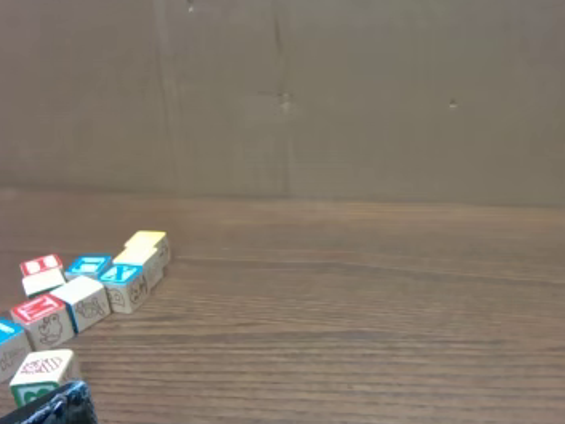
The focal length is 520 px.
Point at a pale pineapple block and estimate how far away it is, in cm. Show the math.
Pixel: (82, 293)
Edge pixels: (71, 280), (97, 320)
Span in the image = √((97 - 71)² + (320 - 280)²) = 48 px
Physical span ≈ 4.0 cm
Depth = focal length · physical span / span in the image = 520 · 4.0 / 48 = 43.3 cm
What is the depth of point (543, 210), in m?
0.609
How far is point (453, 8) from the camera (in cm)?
53.6
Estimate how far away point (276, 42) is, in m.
0.581
